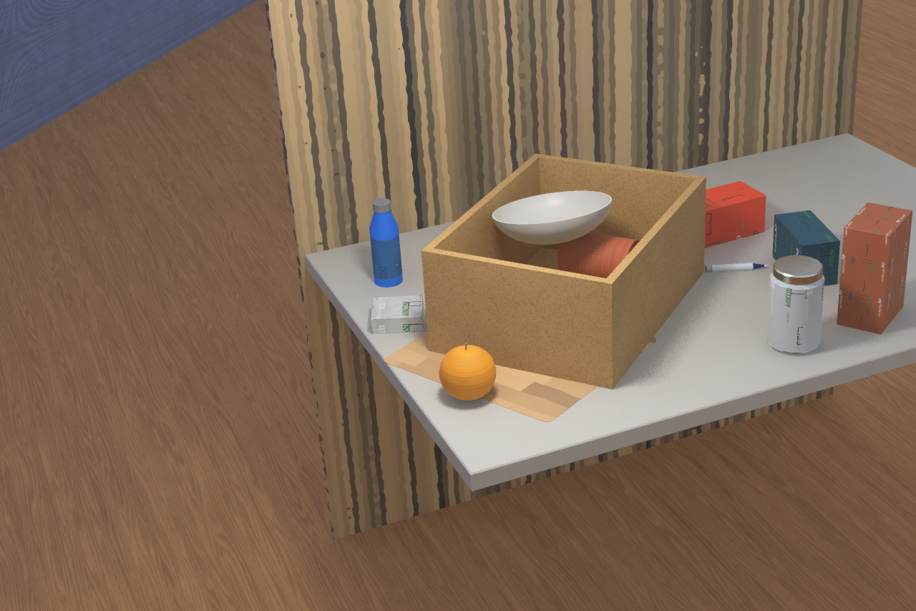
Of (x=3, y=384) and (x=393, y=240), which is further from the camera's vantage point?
(x=3, y=384)

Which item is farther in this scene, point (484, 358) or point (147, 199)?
point (147, 199)

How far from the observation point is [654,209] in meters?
2.322

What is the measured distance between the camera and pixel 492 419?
1.986m

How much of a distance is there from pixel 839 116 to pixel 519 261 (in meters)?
0.842

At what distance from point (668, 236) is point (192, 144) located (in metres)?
2.900

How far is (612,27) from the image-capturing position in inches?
100.05

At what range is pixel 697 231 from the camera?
7.461ft

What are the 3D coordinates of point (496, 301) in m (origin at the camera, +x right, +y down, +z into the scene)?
(0.056, -0.006, 2.065)

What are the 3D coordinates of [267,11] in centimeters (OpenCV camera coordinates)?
(-30.8, -47.6, 229.8)

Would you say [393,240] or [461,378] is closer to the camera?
[461,378]

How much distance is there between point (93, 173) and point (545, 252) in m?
2.524

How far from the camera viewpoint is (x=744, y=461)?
293.2cm

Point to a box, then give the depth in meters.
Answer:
(874, 267), 2.090 meters

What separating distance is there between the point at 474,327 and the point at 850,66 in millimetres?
1123

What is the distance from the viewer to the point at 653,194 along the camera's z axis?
7.579 feet

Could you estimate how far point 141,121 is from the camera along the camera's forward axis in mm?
4968

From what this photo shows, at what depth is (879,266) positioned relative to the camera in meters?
2.084
